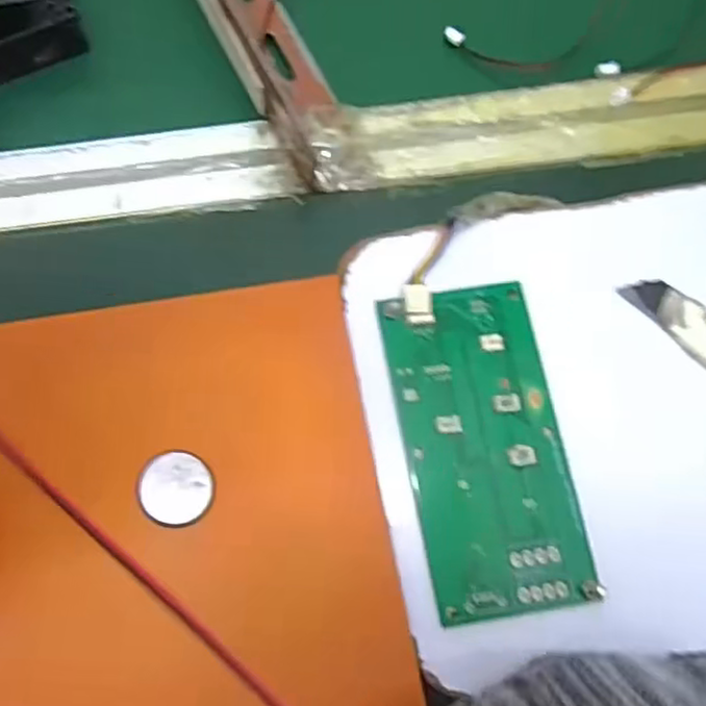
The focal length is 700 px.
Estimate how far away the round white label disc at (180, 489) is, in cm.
27.5
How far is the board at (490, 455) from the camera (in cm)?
28.6
